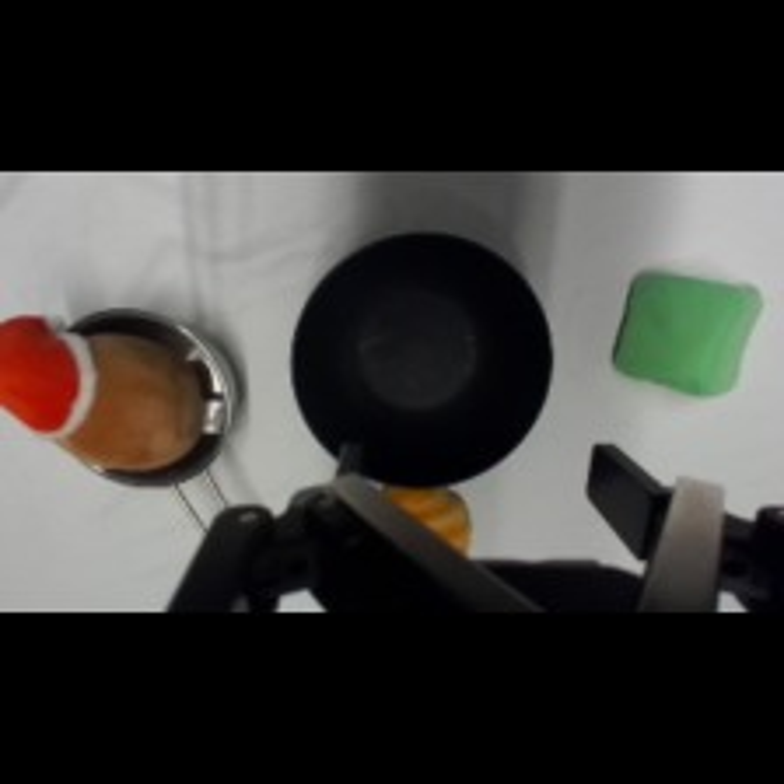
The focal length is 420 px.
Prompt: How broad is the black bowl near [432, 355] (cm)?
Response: 17.3cm

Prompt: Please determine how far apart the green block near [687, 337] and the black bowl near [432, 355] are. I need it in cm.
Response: 18.4cm

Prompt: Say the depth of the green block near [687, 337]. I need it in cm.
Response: 30.4cm

